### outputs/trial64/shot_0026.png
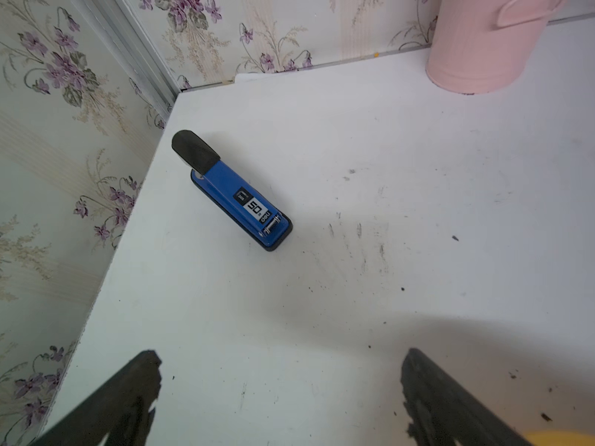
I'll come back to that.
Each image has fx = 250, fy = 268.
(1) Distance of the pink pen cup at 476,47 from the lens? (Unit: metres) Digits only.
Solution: 0.237
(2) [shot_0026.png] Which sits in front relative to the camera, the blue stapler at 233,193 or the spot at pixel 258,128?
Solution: blue stapler at 233,193
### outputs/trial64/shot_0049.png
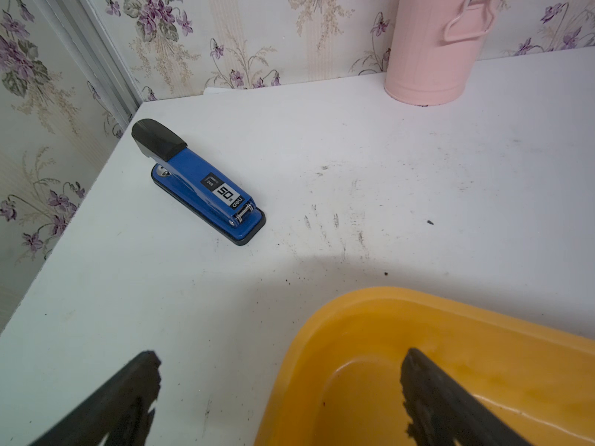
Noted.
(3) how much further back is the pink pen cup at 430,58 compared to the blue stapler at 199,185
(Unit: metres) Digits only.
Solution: 0.061
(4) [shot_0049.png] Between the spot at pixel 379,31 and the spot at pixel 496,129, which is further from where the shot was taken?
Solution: spot at pixel 379,31
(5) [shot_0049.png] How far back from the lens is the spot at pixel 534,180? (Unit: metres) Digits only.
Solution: 0.229
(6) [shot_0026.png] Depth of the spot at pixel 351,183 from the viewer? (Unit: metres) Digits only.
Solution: 0.258
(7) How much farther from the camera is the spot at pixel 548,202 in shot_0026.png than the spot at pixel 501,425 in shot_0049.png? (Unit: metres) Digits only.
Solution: 0.148
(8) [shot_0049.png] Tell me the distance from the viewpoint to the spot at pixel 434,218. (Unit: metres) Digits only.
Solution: 0.216
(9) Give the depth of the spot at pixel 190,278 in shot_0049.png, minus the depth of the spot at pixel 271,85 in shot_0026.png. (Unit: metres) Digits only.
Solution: -0.156
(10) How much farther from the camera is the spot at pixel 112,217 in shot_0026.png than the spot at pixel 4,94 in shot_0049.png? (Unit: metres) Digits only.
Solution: 0.099
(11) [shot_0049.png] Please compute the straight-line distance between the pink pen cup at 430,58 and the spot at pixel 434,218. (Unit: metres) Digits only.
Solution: 0.161
